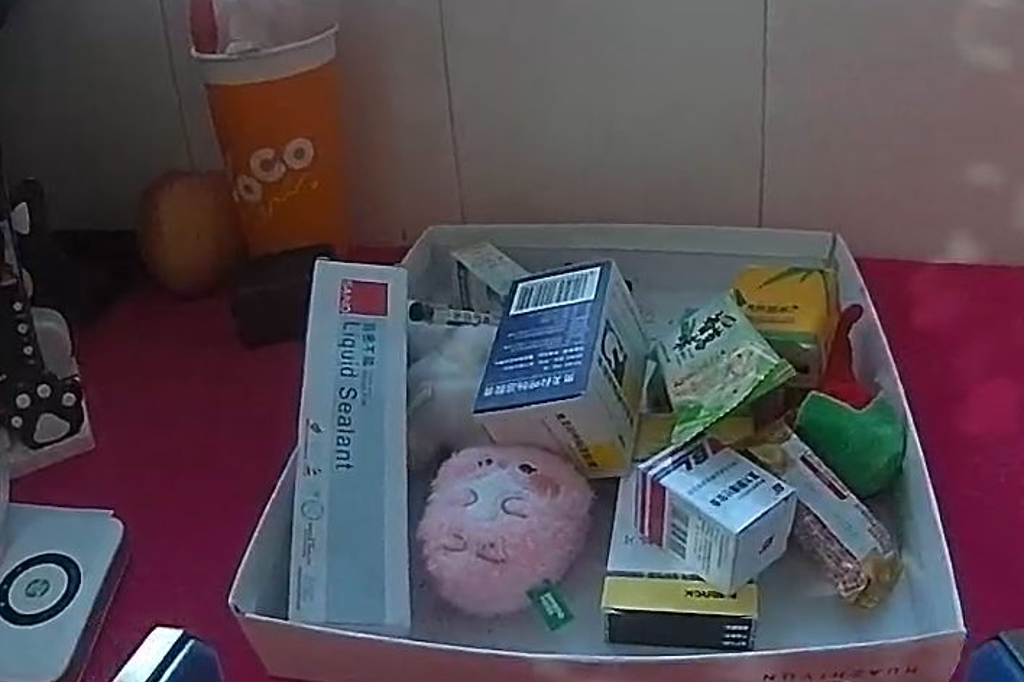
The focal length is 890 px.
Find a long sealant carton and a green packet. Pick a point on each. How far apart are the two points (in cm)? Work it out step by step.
Long sealant carton: at (350, 463), depth ≈ 33.1 cm
Green packet: at (719, 366), depth ≈ 34.0 cm
Offset in the image plane ≈ 14.6 cm
Depth offset = 34.0 − 33.1 = 0.9 cm
Total distance = √(offset in the image plane² + depth offset²) = √(14.6² + 0.9²) = 14.6 cm
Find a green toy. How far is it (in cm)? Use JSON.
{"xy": [852, 435], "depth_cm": 35.0}
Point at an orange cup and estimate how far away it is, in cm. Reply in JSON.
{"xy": [281, 158], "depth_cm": 47.9}
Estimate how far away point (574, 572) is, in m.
0.341
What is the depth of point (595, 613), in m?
0.328
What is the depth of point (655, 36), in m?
0.510
